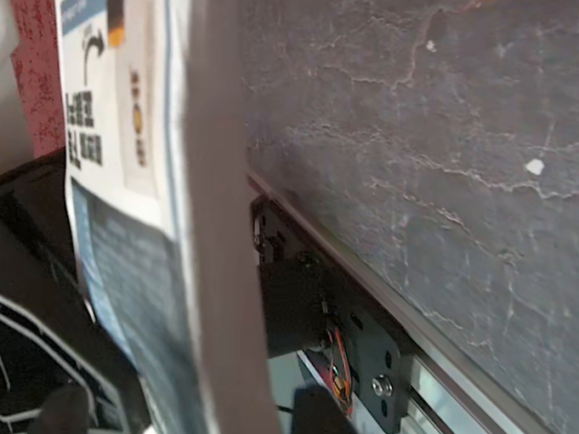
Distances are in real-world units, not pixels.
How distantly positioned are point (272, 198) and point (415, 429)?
0.701 feet

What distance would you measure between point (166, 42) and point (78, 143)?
0.054 m

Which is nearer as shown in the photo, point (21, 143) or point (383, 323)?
point (21, 143)

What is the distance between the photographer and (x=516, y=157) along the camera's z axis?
0.948ft

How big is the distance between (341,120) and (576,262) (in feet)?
0.582

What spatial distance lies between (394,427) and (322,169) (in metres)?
0.164

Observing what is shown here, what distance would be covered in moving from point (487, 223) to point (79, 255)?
0.231m

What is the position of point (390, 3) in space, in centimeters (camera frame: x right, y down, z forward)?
(5.8, -11.9, 33.9)

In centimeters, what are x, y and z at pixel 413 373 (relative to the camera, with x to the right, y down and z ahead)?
(7.1, 8.5, 39.8)

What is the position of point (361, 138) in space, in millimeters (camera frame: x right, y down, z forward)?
(45, -52, 395)

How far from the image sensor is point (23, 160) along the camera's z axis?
0.185 meters

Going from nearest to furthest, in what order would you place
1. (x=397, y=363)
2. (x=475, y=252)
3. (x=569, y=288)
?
(x=569, y=288) → (x=475, y=252) → (x=397, y=363)

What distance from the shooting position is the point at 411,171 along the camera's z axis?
357 millimetres

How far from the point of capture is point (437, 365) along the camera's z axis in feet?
1.236

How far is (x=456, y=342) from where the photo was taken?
357 millimetres

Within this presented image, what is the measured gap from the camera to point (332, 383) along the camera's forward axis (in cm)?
46.3

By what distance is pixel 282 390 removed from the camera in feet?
1.650

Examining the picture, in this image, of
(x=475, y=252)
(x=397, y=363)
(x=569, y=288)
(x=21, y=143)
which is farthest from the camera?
(x=397, y=363)

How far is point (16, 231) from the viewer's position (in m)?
0.169

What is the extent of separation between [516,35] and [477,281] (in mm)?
121

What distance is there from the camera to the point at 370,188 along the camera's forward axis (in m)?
0.398
